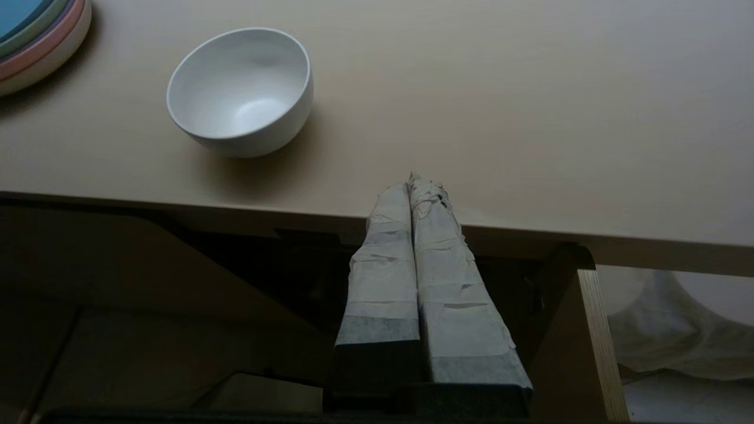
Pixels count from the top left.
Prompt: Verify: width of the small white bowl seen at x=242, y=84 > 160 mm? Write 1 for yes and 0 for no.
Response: 0

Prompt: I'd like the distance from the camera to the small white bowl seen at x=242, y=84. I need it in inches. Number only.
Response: 13.9

